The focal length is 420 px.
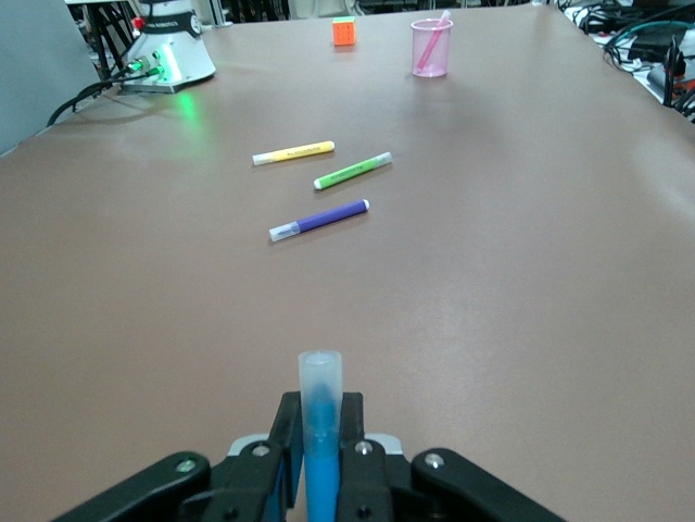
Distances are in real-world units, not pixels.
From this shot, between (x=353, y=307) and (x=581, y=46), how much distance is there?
102.5cm

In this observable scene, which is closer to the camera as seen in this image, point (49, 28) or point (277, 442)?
point (277, 442)

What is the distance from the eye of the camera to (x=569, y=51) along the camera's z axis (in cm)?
100.5

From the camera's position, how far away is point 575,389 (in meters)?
0.332

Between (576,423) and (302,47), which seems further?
(302,47)

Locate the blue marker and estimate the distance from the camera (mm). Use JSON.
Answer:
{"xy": [321, 419], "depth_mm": 145}

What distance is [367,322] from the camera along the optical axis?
1.319ft

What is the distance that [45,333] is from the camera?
42.1 cm

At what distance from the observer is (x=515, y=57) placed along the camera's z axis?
3.302 ft

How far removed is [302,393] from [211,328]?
0.941 ft

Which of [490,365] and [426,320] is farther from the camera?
[426,320]

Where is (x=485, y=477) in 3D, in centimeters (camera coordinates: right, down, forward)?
(3.3, 5.3, 10.3)

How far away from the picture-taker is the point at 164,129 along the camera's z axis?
81.0 centimetres

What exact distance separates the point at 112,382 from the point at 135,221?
271 mm

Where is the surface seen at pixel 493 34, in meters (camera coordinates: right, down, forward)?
(0.407, -0.648, 1.182)

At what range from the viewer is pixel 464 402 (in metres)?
0.331

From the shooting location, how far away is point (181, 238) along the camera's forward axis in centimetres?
53.1

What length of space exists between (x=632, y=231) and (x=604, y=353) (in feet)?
0.649
